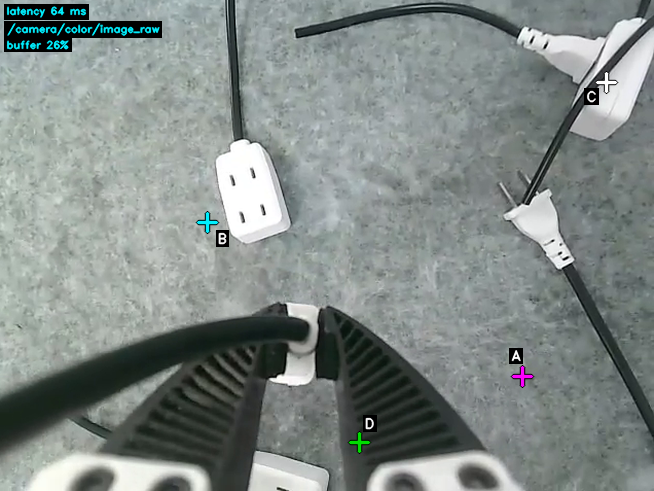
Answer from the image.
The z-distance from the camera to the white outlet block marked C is 0.216 m.
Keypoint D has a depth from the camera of 0.085 m.
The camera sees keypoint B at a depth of 0.274 m.
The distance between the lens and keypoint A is 0.233 m.
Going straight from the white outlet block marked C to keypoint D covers 0.213 m.
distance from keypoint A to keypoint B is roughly 0.191 m
